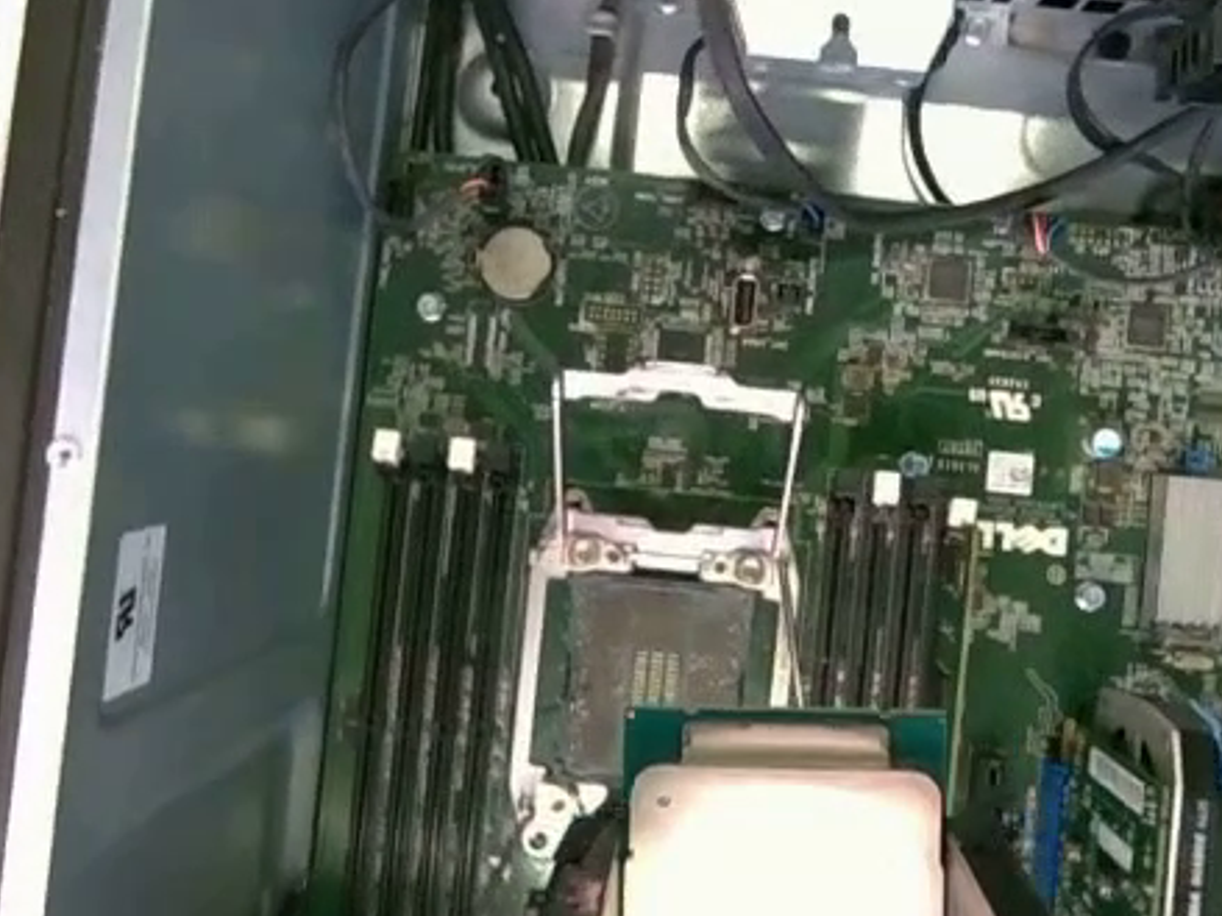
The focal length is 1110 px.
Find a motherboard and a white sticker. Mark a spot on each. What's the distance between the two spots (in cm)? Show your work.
Motherboard: pixel (1053, 483), depth ≈ 31.5 cm
White sticker: pixel (146, 544), depth ≈ 20.4 cm
Difference across the image ≈ 20.2 cm
Depth difference = 31.5 - 20.4 = 11.1 cm
Total distance = √(difference across the image² + depth difference²) = √(20.2² + 11.1²) = 23.0 cm
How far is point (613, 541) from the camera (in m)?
0.306
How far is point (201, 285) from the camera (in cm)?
21.3
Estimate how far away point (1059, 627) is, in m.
0.314
